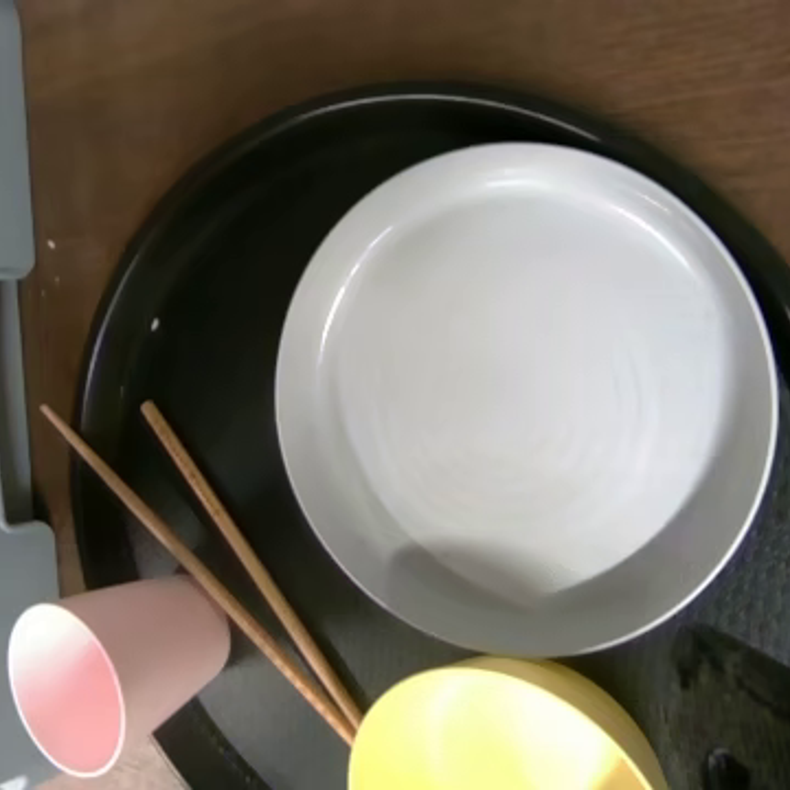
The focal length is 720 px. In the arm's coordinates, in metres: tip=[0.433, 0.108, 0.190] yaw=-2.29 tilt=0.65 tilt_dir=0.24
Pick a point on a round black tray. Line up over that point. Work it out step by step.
Round black tray: pixel (185, 336)
Going straight down, the gripper lands at: (608, 459)
Offset right in the image ≈ -0.207 m
Offset up in the image ≈ 0.045 m
Image right, in the arm's axes = (cos(yaw), sin(yaw)) = (cos(-2.29), sin(-2.29)) = (-0.659, -0.752)
Image up, in the arm's axes = (-sin(yaw), cos(yaw)) = (0.752, -0.659)
Move = offset right × image right + offset up × image up = -0.207 × (-0.659, -0.752) + 0.045 × (0.752, -0.659) = (0.170, 0.126) m
New position = tip + move = (0.433, 0.108) + (0.170, 0.126) = (0.603, 0.234) m
Length of the move = √(0.170² + 0.126²) = 0.212 m
Lined up already (within 0.02 m)? 0.212 ≥ 0.02, so no
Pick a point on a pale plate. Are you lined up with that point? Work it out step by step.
Pale plate: pixel (527, 382)
Going straight down, the gripper lands at: (608, 459)
Offset right in the image ≈ -0.030 m
Offset up in the image ≈ 0.027 m
Image right, in the arm's axes = (cos(yaw), sin(yaw)) = (cos(-2.29), sin(-2.29)) = (-0.659, -0.752)
Image up, in the arm's axes = (-sin(yaw), cos(yaw)) = (0.752, -0.659)
Move = offset right × image right + offset up × image up = -0.030 × (-0.659, -0.752) + 0.027 × (0.752, -0.659) = (0.040, 0.005) m
New position = tip + move = (0.433, 0.108) + (0.040, 0.005) = (0.473, 0.113) m
Length of the move = √(0.040² + 0.005²) = 0.040 m
Lined up (within 0.02 m)? 0.040 ≥ 0.02, so no
